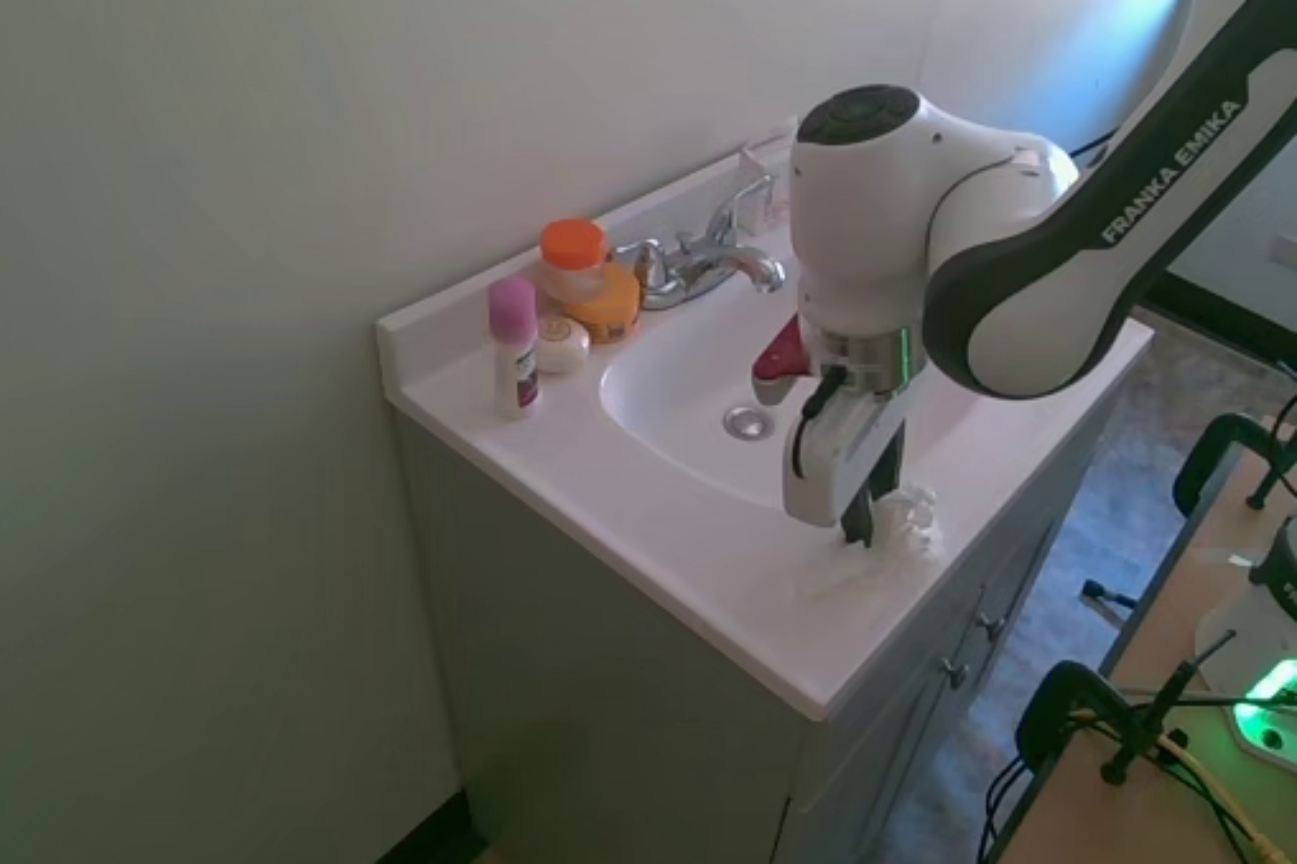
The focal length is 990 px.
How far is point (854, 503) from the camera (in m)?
0.728
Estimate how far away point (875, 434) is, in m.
0.692
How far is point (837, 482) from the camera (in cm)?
64.7
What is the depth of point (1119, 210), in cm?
47.1
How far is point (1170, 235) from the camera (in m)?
0.481
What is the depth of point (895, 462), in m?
0.781
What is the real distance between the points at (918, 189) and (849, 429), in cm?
16.0
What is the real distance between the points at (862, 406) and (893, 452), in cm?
12.8
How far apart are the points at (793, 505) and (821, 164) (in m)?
0.228
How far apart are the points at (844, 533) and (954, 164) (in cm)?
31.9
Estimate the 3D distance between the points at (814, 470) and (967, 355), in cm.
15.2
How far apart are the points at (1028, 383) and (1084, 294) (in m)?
0.056
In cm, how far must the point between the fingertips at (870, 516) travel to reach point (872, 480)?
2.9
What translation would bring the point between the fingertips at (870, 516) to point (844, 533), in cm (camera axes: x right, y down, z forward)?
-2.2, 1.2, -2.1
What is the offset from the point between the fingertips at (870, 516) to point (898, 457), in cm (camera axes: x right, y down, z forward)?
2.1, -4.7, -1.4
